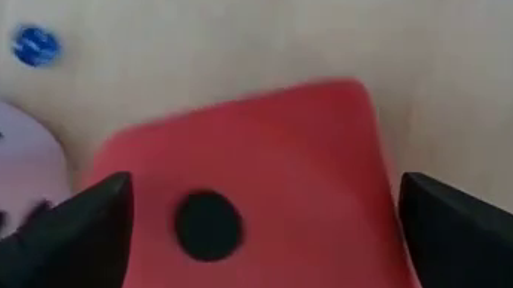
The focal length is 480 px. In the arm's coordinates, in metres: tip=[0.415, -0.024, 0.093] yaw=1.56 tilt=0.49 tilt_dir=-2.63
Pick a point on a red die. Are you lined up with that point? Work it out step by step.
Red die: pixel (249, 226)
Going straight down, the gripper lands at: (262, 193)
Offset right in the picture ≈ -0.004 m
Offset up in the picture ≈ -0.008 m
Picture right, in the arm's axes = (cos(yaw), sin(yaw)) = (cos(1.56), sin(1.56)) = (0.011, 1.000)
Picture up, in the arm's axes = (-sin(yaw), cos(yaw)) = (-1.000, 0.011)
Move = offset right × picture right + offset up × picture up = -0.004 × (0.011, 1.000) + (-0.008) × (-1.000, 0.011) = (0.008, -0.004) m
New position = tip + move = (0.415, -0.024) + (0.008, -0.004) = (0.423, -0.028) m
Length of the move = √(0.008² + (-0.004)²) = 0.009 m
Lined up (within 0.02 m)? 0.009 < 0.02, so yes
